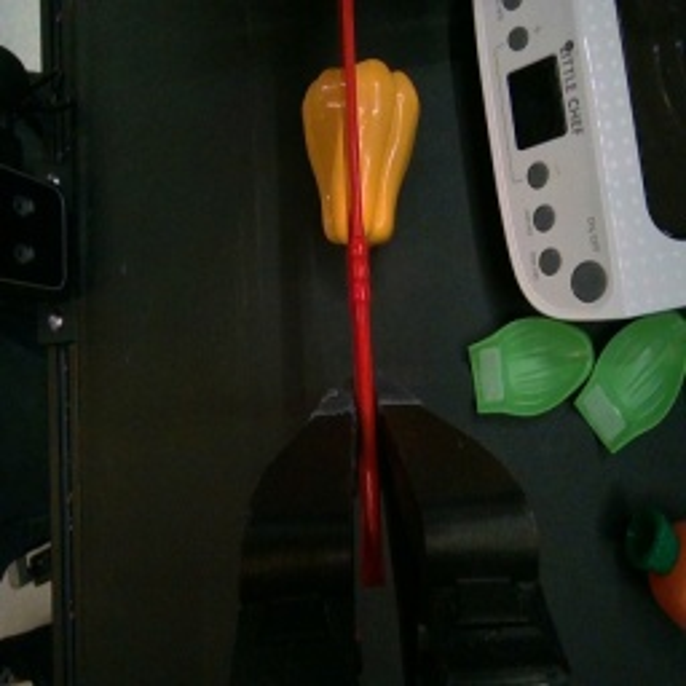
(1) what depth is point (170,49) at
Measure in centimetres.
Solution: about 25.1 cm
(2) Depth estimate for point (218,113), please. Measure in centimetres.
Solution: about 24.3 cm
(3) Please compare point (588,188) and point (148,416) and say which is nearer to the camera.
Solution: point (588,188)
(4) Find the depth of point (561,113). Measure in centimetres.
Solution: about 18.9 cm
